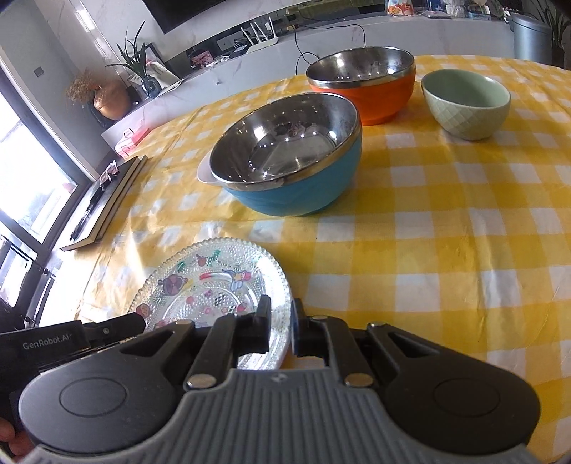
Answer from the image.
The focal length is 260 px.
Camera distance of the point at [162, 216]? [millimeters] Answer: 324 millimeters
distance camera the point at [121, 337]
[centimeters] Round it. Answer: 16 centimeters
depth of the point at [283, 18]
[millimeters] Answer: 1209 millimeters
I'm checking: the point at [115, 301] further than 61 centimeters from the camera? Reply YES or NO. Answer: NO
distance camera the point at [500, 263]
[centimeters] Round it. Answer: 14 centimeters
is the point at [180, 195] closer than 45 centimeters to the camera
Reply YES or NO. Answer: YES
